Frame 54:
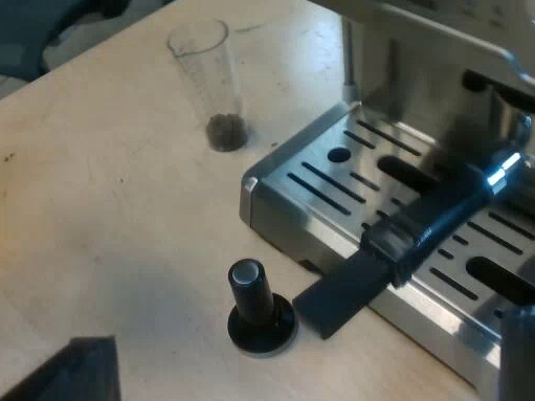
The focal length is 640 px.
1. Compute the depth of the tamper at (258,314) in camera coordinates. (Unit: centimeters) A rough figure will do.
About 44 cm from the camera.
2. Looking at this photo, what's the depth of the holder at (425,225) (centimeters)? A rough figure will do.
Depth: 30 cm.
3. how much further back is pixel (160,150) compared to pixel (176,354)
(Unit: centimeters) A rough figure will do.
Looks like 16 cm.
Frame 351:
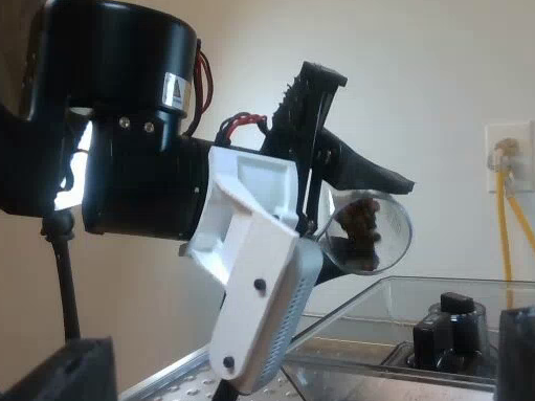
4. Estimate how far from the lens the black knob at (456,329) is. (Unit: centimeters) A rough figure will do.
It's roughly 36 cm from the lens.
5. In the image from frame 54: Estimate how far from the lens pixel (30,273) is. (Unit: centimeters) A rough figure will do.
Approximately 55 cm.
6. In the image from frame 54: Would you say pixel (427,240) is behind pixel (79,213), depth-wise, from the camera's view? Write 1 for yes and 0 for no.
0
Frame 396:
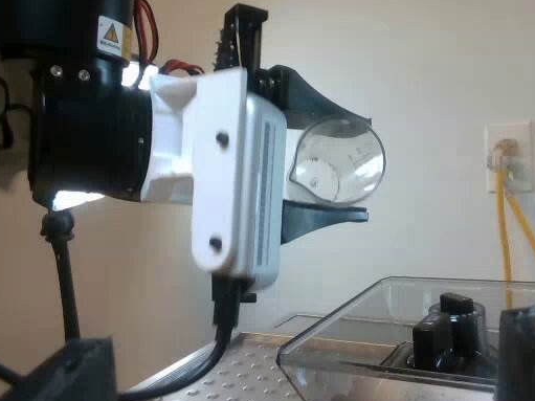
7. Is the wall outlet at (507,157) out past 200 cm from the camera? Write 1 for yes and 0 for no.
0
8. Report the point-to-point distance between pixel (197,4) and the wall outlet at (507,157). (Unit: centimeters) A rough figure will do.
They're about 73 cm apart.
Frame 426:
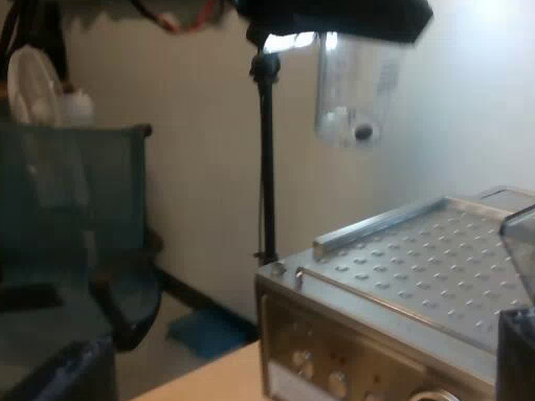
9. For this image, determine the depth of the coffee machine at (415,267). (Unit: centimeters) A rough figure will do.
Somewhere near 40 cm.
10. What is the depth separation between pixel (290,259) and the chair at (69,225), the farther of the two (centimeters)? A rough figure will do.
Estimated 126 cm.
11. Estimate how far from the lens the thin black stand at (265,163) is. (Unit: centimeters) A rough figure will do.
The depth is 132 cm.
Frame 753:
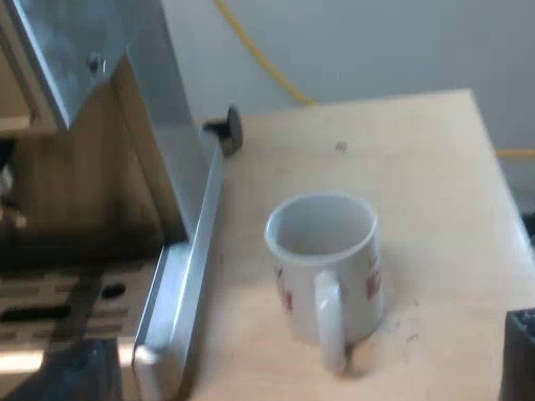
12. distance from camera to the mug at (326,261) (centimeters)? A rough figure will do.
It's about 43 cm away.
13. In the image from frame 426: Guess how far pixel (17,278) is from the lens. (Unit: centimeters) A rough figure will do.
Approximately 179 cm.
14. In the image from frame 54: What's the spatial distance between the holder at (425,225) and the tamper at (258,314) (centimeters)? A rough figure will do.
Looks like 17 cm.
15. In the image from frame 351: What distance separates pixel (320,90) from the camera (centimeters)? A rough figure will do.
I'd estimate 35 cm.
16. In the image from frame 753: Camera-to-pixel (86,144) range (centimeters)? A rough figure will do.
Approximately 49 cm.
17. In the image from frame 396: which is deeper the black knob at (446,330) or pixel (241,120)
I'd go with the black knob at (446,330).
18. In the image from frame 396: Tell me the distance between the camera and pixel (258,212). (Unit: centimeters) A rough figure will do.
Looks like 27 cm.
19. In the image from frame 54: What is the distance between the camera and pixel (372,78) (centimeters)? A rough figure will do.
The depth is 50 cm.
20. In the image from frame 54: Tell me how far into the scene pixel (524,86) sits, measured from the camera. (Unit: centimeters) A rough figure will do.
Its depth is about 26 cm.
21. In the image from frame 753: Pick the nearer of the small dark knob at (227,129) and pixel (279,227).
It's pixel (279,227).
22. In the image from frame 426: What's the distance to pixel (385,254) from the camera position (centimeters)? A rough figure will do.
About 42 cm from the camera.
